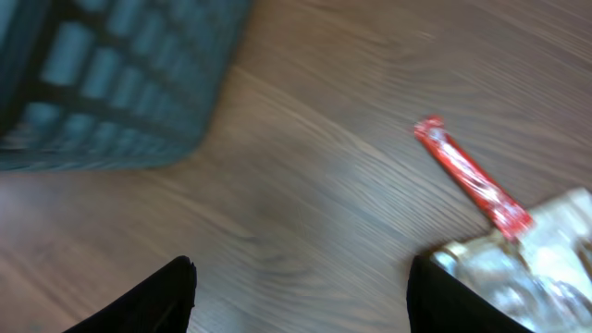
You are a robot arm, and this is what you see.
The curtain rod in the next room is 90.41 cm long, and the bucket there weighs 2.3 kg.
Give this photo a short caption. Gripper above a wood-look surface
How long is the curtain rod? 90.41 cm
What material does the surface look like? Wood
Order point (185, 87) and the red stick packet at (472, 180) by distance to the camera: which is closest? point (185, 87)
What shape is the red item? It is a long, thin strip.
